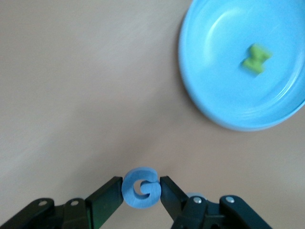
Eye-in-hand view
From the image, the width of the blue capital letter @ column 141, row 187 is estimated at 3.0 cm.
